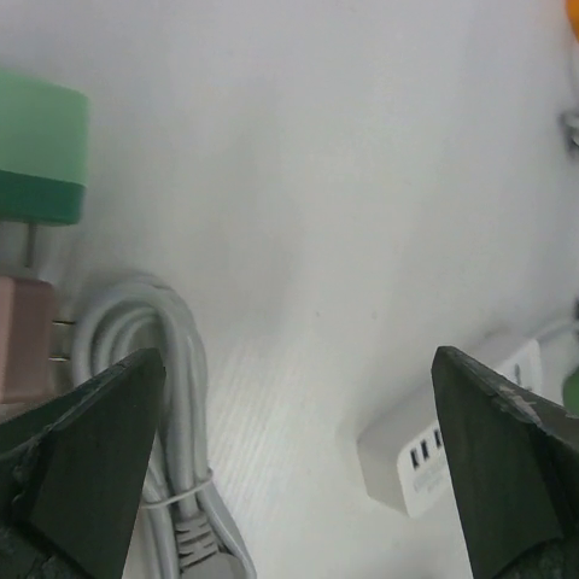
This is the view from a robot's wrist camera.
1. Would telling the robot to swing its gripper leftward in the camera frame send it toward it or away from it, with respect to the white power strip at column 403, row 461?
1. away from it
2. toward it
1. away from it
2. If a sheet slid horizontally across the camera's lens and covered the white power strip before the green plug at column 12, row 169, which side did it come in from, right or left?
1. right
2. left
1. right
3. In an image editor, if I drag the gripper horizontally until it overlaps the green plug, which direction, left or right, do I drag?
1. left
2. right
1. left
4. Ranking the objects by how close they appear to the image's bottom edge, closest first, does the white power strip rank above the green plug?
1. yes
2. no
1. yes
